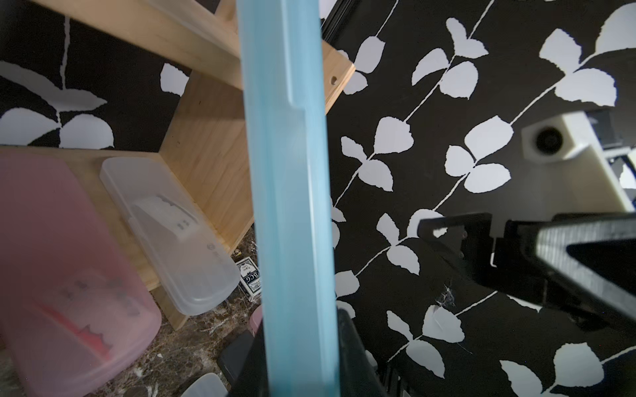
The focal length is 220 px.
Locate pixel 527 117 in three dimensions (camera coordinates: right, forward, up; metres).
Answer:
(0.467, 0.481, 0.153)

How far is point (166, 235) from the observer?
0.808 ft

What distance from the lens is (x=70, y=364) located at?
14.2cm

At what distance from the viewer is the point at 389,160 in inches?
24.28

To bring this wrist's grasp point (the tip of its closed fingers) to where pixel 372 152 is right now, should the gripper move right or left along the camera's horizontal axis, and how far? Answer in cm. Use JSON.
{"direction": "right", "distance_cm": 17.1}

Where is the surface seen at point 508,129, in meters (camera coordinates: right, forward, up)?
(0.440, 0.497, 0.133)

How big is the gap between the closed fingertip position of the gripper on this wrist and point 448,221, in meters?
0.173

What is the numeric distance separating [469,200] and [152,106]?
0.737m

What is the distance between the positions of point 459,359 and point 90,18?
82.5cm

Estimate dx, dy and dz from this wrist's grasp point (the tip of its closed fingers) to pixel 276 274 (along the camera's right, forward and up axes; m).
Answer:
(-0.009, -0.040, 0.031)

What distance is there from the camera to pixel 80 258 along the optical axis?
7.18 inches

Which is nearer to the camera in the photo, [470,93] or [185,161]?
[185,161]

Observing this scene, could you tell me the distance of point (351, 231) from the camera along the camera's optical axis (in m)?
0.682

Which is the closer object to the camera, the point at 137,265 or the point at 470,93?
the point at 137,265

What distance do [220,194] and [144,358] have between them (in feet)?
0.900

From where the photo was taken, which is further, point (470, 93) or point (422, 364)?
point (422, 364)

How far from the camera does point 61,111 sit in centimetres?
36.0

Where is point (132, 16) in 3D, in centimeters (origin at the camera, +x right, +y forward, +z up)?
(-6.6, 8.2, 6.1)

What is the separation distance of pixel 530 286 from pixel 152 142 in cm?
64.8

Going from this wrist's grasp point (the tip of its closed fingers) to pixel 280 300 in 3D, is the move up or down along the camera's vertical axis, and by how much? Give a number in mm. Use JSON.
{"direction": "up", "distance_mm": 25}

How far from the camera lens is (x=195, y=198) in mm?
334

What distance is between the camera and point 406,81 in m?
0.580

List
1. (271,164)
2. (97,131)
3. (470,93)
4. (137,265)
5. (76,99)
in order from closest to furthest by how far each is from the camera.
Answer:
(271,164) < (137,265) < (76,99) < (97,131) < (470,93)

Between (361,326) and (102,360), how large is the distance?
678 mm

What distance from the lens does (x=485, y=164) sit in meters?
0.522

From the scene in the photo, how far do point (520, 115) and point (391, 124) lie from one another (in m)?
0.270

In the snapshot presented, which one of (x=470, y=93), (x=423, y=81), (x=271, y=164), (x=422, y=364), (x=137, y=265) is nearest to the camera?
(x=271, y=164)
